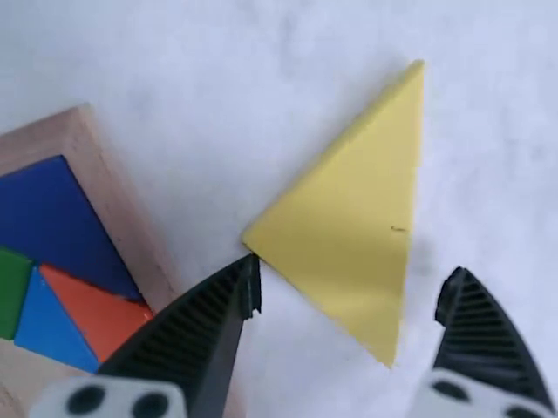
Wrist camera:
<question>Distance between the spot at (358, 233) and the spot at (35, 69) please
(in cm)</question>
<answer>Looks like 9.8 centimeters.</answer>
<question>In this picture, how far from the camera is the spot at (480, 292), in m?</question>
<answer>It's roughly 0.102 meters from the lens.</answer>
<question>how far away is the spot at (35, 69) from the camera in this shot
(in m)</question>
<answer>About 0.105 meters.</answer>
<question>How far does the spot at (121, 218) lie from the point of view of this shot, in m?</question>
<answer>It's about 0.116 meters away.</answer>
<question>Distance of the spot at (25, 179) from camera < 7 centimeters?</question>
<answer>no</answer>
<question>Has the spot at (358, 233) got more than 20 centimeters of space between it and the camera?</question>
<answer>no</answer>
